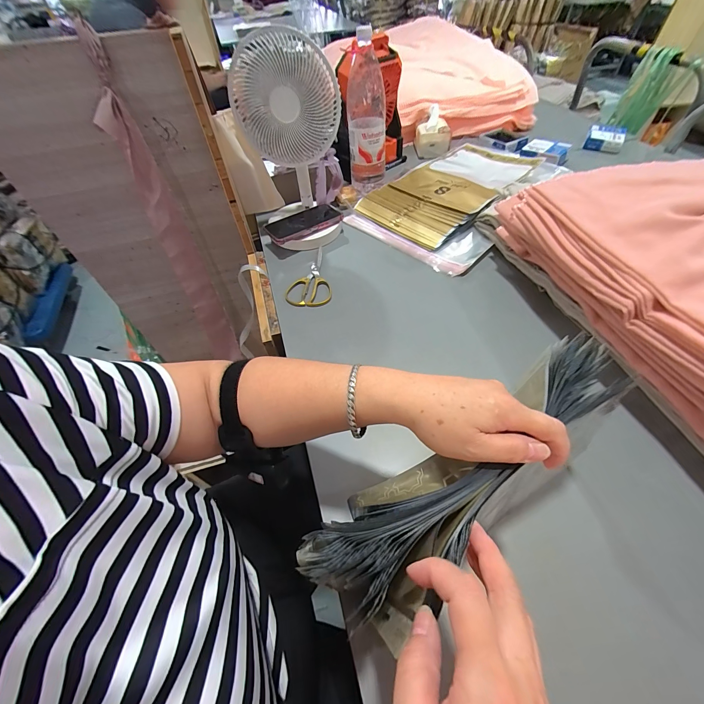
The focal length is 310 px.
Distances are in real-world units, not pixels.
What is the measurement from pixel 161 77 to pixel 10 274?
1.489 metres

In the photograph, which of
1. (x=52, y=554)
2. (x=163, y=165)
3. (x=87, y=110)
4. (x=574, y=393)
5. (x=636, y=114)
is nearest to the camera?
(x=52, y=554)

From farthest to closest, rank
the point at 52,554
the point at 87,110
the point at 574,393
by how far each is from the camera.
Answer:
the point at 87,110 > the point at 574,393 > the point at 52,554

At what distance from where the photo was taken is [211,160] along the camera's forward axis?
1.888 ft

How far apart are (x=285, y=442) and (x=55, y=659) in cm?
18.9

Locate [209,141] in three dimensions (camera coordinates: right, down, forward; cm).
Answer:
(-24.4, -36.1, 54.4)

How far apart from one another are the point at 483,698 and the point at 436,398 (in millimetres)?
150

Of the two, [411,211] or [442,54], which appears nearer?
[411,211]

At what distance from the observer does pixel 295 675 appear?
31.0cm

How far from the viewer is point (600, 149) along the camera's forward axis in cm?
92.5

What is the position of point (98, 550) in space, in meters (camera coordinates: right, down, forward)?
(-0.151, 0.119, 0.188)

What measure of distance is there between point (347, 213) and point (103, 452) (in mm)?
722

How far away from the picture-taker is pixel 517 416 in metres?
0.218

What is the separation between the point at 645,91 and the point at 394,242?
1.039m

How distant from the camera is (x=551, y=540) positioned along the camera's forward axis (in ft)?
1.164

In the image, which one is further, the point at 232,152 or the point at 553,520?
the point at 232,152

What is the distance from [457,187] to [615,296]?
50.3cm

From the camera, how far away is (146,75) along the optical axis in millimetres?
493

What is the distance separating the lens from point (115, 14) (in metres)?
1.090

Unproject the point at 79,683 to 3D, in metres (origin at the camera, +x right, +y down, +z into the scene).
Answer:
(-0.134, 0.164, 0.155)

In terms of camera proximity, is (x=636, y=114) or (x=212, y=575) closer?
(x=212, y=575)

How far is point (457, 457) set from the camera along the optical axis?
0.223 meters

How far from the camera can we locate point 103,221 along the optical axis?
0.628 m
